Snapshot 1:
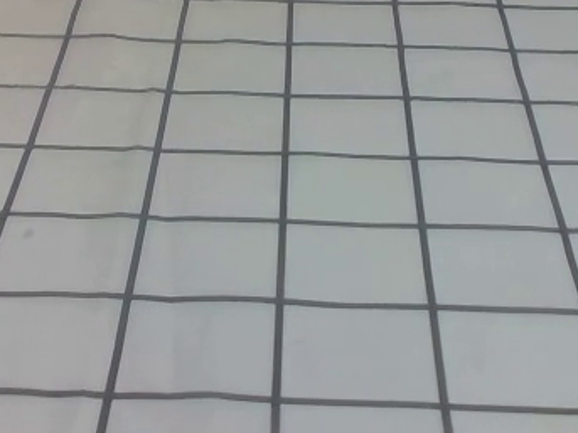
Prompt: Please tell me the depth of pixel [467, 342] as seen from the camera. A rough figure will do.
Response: ~0.31 m.

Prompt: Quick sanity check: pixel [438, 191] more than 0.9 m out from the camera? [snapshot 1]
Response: No.

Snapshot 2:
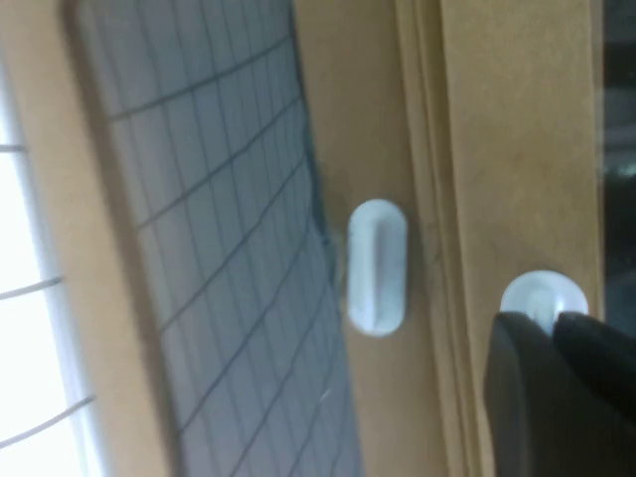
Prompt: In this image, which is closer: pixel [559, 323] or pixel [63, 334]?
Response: Pixel [559, 323].

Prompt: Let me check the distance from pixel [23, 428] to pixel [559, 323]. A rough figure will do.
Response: ~0.18 m.

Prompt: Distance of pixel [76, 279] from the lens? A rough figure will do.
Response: ~0.22 m.

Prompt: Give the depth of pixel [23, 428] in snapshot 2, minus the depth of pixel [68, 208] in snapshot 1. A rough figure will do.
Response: -0.14 m.

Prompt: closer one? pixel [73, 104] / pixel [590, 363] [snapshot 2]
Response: Pixel [590, 363].

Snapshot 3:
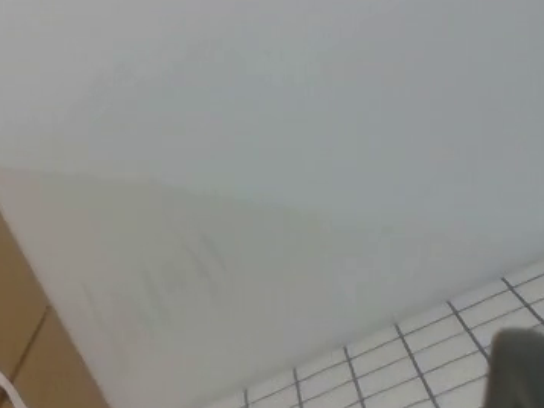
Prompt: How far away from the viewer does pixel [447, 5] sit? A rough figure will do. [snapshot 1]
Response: ~0.47 m.

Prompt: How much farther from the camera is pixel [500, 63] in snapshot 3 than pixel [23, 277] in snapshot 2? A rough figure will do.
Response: 0.53 m.

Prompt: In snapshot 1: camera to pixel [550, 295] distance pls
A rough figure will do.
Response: ~0.32 m.

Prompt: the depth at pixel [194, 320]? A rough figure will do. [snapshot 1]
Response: ~0.31 m.

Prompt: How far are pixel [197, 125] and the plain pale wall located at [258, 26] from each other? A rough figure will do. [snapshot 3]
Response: ~0.09 m.

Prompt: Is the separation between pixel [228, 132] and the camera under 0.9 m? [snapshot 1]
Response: Yes.

